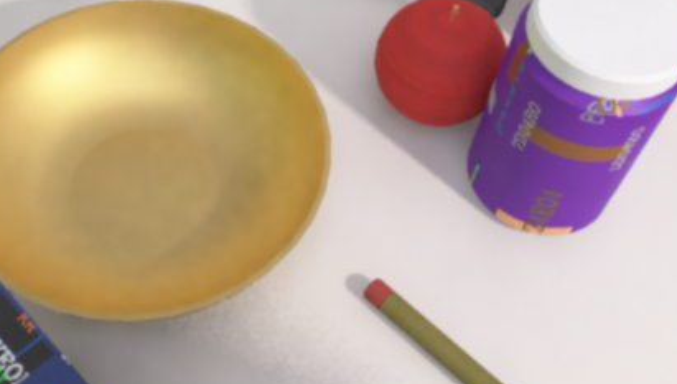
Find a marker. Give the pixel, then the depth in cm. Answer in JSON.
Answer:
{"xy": [458, 361], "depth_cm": 44.7}

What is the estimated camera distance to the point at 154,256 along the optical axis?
0.47 metres

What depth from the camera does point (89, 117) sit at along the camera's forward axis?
505mm

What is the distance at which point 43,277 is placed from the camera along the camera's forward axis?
439 mm

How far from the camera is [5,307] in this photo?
36.9 centimetres

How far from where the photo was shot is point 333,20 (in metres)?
0.57

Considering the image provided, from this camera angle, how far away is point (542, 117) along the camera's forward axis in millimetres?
427

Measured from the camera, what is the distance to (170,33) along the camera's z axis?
1.673 feet

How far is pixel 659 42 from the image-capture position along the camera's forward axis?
0.41 meters
